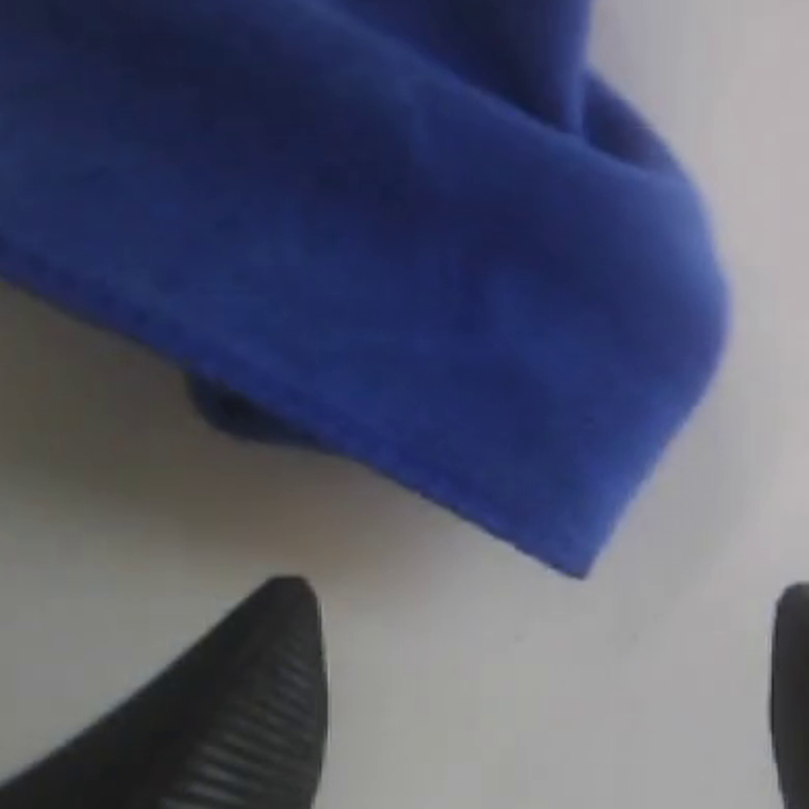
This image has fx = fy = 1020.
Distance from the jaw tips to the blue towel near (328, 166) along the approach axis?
The approach depth from the fingertips to the blue towel near (328, 166) is about 8.6 centimeters.
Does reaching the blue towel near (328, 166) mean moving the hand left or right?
The side of the gripper that the blue towel near (328, 166) is on is the left.
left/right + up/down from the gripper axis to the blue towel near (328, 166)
To line the gripper up with the blue towel near (328, 166) in its own frame, it should move 3.9 centimeters to the left and 4.8 centimeters up.
